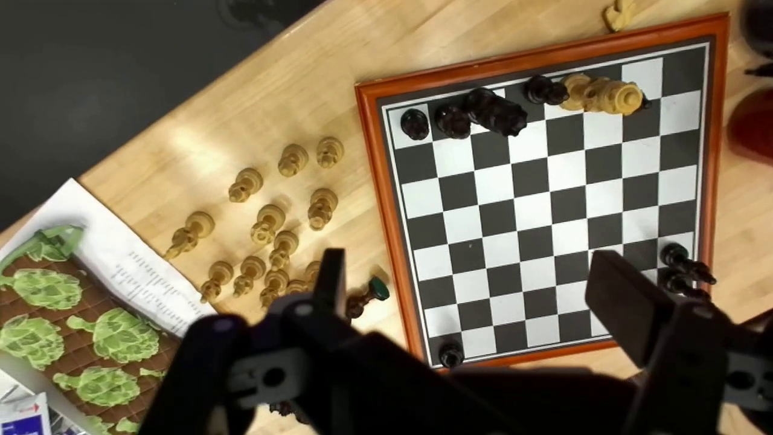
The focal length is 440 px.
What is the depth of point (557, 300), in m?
0.529
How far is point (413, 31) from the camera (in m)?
0.442
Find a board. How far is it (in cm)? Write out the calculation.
Location: (534, 212)
Edge pixels: (385, 234), (716, 169)
Size in the image = √((716 − 385)² + (234 − 169)²) = 337 px
Actual size ≈ 36.8 cm
Depth = focal length × actual size / size in the image = 440 × 36.8 / 337 = 48.0 cm
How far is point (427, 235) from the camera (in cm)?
49.5
